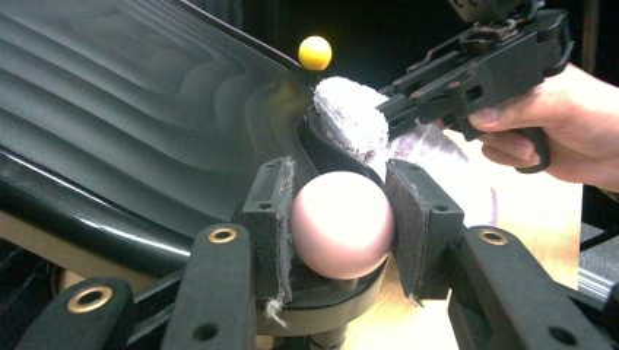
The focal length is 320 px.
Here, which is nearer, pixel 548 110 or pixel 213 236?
pixel 213 236

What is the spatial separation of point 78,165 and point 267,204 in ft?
0.345

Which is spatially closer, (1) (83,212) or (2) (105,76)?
(1) (83,212)

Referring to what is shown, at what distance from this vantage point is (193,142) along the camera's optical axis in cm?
18.1

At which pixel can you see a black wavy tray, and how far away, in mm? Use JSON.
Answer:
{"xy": [132, 110], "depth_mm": 178}

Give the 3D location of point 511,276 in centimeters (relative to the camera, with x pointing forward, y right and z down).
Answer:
(5.8, 3.8, 1.9)

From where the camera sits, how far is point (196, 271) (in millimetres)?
60

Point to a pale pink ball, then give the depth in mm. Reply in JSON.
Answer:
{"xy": [339, 223], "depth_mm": 89}

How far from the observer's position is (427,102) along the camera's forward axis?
0.190m

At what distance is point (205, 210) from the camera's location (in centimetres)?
13.8

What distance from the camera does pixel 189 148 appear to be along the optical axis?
0.176 meters

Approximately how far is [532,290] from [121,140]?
17.1cm

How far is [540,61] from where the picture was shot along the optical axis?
17.3 cm

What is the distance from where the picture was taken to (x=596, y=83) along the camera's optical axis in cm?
19.0

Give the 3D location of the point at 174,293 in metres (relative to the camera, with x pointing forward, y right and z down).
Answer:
(0.070, -0.030, 0.027)

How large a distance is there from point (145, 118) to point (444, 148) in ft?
0.611

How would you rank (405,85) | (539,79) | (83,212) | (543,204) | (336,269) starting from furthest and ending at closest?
1. (543,204)
2. (405,85)
3. (539,79)
4. (83,212)
5. (336,269)

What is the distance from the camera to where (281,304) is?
82 millimetres
